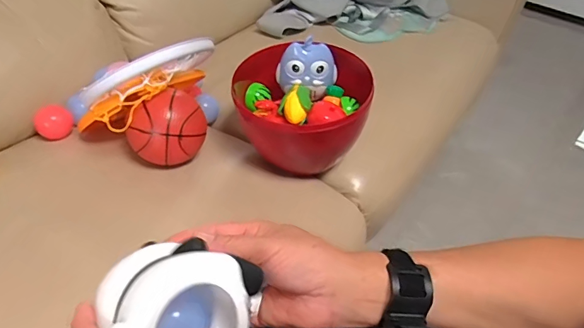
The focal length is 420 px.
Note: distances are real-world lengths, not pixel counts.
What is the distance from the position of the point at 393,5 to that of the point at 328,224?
2.242 feet

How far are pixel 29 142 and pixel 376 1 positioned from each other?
850 mm

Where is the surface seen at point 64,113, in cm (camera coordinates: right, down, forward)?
(-36.2, -8.1, 66.9)

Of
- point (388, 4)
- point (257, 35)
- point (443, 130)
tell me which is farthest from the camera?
point (443, 130)

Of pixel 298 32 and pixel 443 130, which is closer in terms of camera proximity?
pixel 298 32

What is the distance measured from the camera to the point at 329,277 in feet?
1.097

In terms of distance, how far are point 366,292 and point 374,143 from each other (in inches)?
52.45

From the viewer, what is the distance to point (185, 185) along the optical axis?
0.630 meters

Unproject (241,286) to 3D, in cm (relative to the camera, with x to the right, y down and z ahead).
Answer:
(-3.6, 8.6, 29.7)

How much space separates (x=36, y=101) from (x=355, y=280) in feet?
1.962

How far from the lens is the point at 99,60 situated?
2.462 feet

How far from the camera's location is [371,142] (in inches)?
64.80

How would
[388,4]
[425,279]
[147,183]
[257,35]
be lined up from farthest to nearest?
[388,4] > [257,35] > [147,183] > [425,279]

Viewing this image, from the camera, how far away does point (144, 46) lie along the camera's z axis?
2.811 feet

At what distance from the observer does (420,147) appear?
1.695m

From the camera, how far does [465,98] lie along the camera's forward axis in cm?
147.5

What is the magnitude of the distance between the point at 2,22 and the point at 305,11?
2.065ft

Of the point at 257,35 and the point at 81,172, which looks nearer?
the point at 81,172

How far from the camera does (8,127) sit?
2.130 ft

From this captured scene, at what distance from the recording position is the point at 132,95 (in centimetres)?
56.7

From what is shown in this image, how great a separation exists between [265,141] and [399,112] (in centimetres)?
99.0

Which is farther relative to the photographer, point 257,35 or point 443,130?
point 443,130

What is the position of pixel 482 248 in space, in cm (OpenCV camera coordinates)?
(17.1, 7.6, 38.0)
